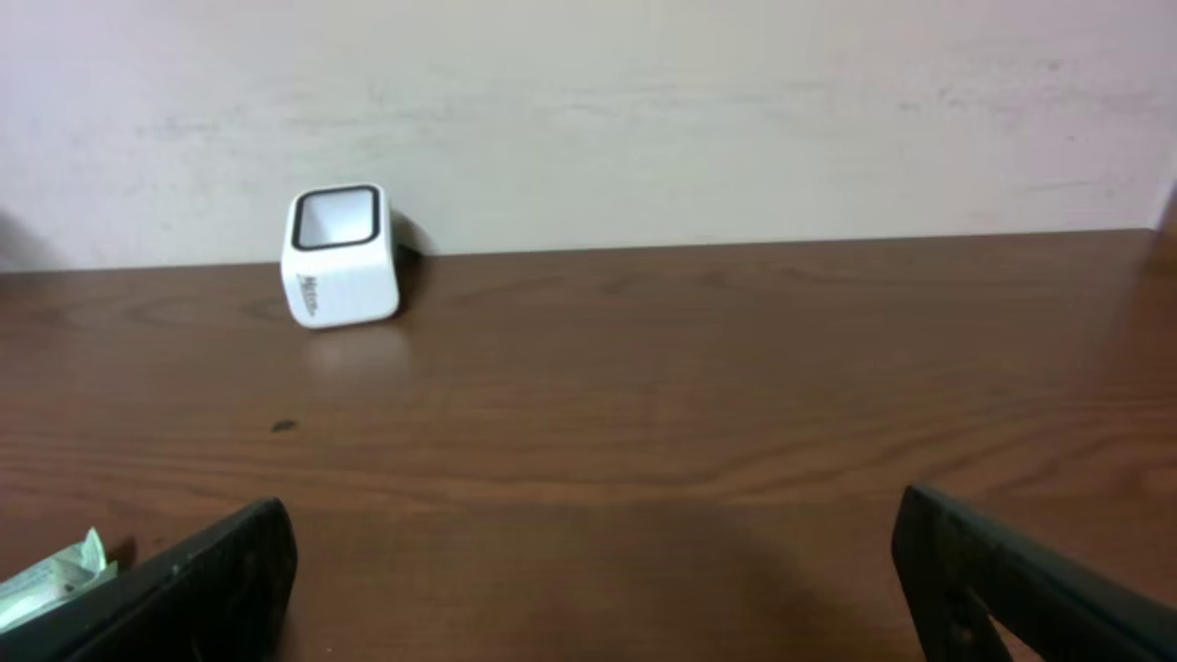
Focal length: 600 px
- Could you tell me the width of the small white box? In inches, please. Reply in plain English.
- It's about 3.4 in across.
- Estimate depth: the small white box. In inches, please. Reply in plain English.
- 18.5 in.
